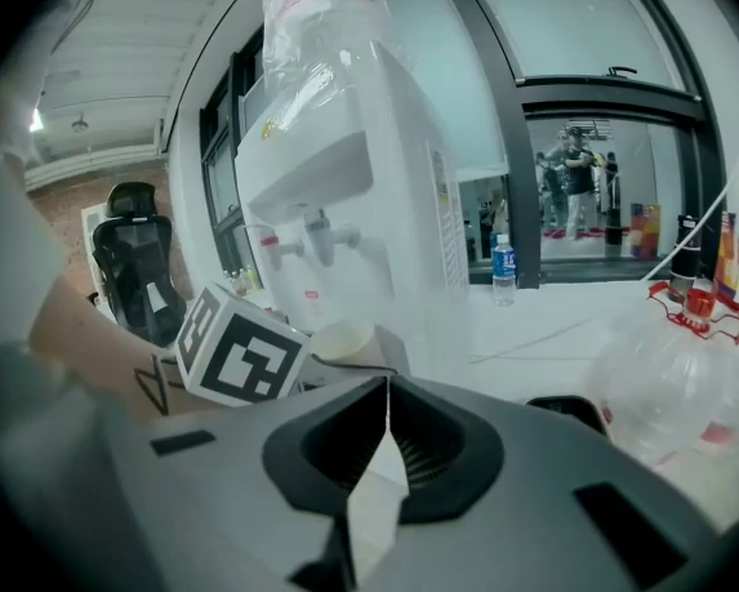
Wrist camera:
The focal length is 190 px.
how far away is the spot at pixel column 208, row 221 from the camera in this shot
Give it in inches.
67.9
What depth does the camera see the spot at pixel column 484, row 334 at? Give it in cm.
47.4
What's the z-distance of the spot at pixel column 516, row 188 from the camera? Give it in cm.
45.8
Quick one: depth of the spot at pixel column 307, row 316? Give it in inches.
13.0
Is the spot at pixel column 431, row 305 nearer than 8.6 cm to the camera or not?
no
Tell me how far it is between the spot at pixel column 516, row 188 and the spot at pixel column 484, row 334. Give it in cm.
46.2
